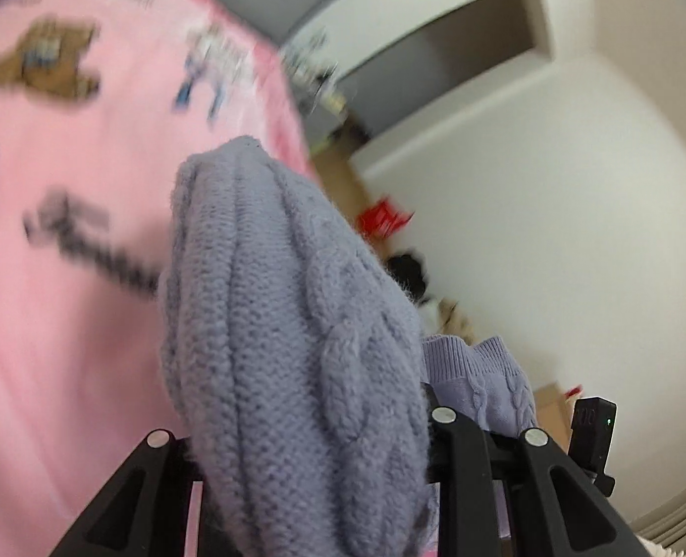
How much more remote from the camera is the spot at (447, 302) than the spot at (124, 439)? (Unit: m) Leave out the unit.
1.47
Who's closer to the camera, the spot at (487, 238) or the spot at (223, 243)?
spot at (223, 243)
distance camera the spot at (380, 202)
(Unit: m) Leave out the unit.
2.07
